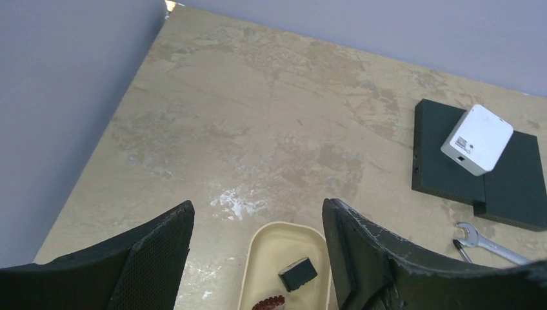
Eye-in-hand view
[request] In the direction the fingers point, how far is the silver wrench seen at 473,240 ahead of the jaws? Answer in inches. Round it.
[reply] 4 in.
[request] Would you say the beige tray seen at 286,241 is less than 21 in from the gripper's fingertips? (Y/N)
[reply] Y.
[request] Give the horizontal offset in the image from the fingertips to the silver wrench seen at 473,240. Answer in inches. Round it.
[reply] Right: 12 in.
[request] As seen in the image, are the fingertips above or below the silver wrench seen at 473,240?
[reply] Above.
